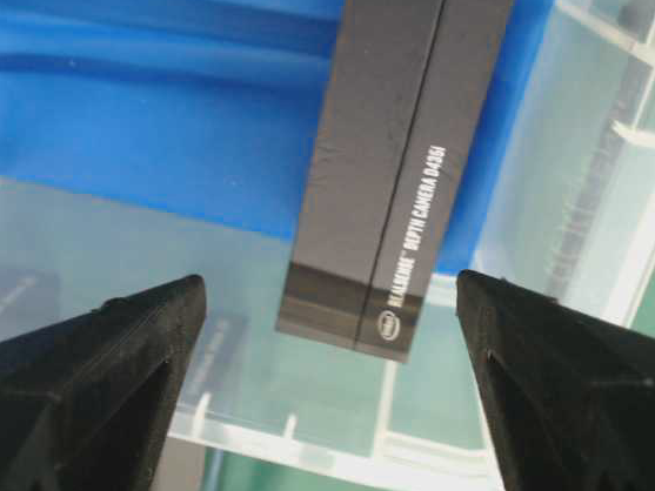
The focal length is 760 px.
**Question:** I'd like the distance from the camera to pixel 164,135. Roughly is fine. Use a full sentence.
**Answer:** The range from the camera to pixel 164,135 is 36 centimetres.

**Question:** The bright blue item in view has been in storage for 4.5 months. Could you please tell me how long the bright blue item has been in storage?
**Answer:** 4.5 months

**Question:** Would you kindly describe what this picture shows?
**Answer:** A dark box printed with "RealSense Depth Camera D435i" lies over a clear plastic bin and a bright blue item, with two black gripper fingers reaching in from the lower left and right.

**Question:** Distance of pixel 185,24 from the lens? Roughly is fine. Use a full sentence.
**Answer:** Pixel 185,24 lies at roughly 34 centimetres from the camera.

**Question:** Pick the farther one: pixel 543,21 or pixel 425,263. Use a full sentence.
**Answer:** In terms of distance to the camera, between pixel 543,21 and pixel 425,263 the larger belongs to pixel 543,21.

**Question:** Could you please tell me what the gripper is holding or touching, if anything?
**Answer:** Nothing, as far as can be seen

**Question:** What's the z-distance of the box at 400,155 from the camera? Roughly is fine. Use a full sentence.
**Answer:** The distance between the camera and the box at 400,155 comes out to 26 centimetres.

